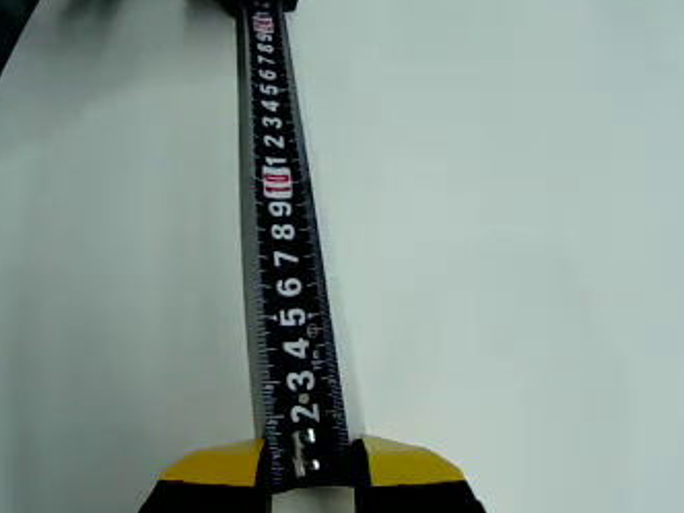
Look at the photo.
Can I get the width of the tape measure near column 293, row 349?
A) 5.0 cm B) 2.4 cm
B

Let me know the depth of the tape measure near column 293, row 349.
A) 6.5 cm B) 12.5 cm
B

